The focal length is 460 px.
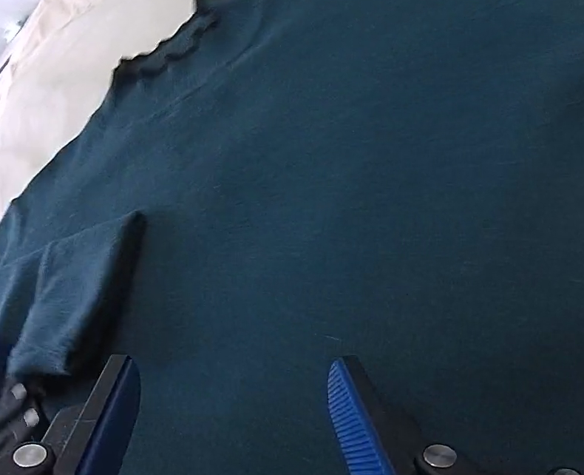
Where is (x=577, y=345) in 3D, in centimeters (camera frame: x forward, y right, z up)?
(11.4, 8.6, -3.1)

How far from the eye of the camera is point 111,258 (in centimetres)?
23.4

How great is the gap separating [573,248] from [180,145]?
0.729 ft

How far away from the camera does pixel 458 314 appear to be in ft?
0.47

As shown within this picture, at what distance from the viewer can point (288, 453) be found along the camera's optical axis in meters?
0.15

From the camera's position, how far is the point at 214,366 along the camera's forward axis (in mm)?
182

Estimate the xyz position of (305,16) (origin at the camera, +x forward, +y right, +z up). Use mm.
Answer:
(263, 12, 137)

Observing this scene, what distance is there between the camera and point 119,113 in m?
0.33

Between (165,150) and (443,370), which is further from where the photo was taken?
(165,150)

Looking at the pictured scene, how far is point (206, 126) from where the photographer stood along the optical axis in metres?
0.26

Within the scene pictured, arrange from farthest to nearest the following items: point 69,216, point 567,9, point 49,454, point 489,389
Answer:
point 69,216
point 567,9
point 489,389
point 49,454

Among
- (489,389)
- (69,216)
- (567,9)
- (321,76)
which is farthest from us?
(69,216)

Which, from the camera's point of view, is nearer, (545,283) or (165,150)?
(545,283)

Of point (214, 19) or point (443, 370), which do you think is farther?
point (214, 19)

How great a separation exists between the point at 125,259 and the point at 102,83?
0.23 m

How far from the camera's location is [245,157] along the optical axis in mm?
234

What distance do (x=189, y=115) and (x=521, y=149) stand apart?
19.9 cm

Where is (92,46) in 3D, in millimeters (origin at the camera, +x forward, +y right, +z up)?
(472, -230, 230)

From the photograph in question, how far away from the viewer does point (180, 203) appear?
24.6 centimetres

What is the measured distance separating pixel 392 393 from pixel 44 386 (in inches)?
7.60

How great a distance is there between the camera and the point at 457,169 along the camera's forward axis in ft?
0.55

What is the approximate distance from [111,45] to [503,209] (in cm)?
42.2

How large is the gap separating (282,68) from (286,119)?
0.137ft
